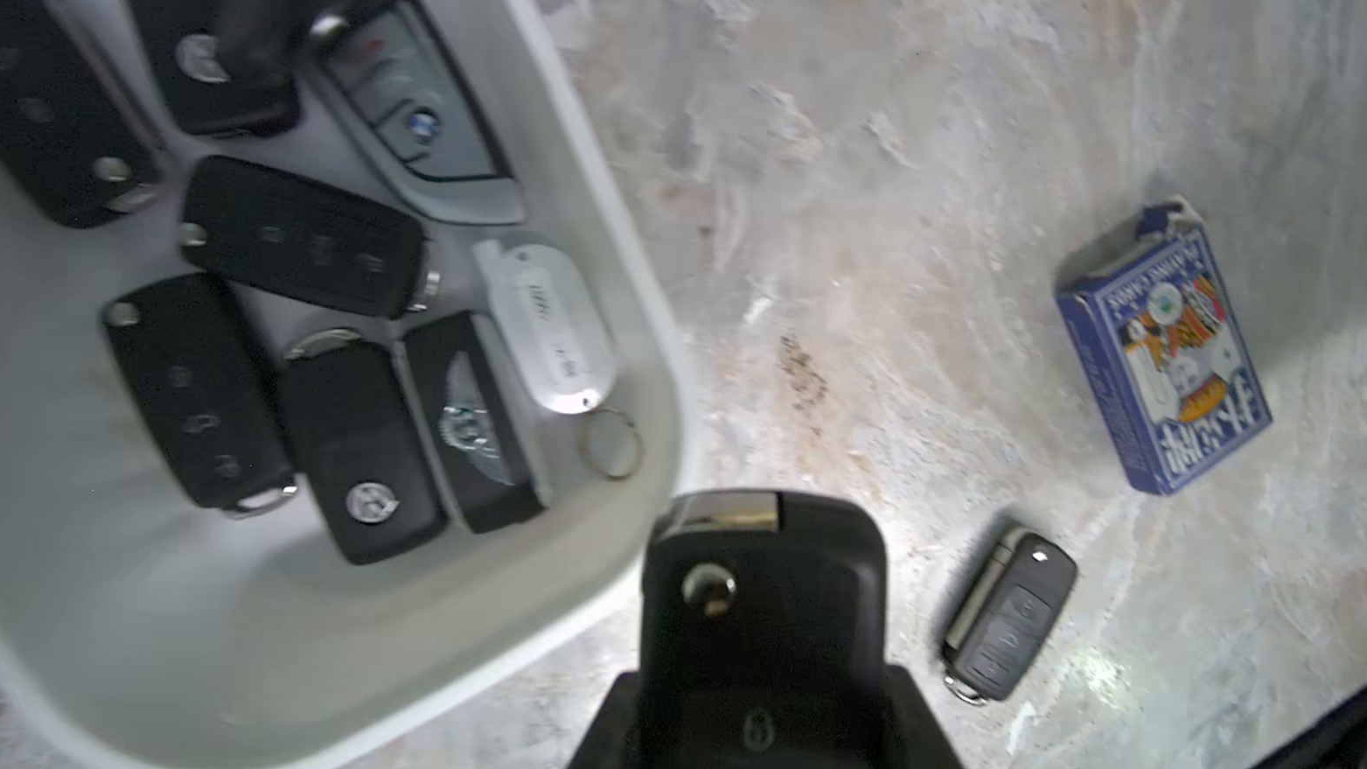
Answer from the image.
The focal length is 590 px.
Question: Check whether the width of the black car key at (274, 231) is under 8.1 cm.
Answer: yes

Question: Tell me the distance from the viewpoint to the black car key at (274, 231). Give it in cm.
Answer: It's roughly 17.6 cm from the lens.

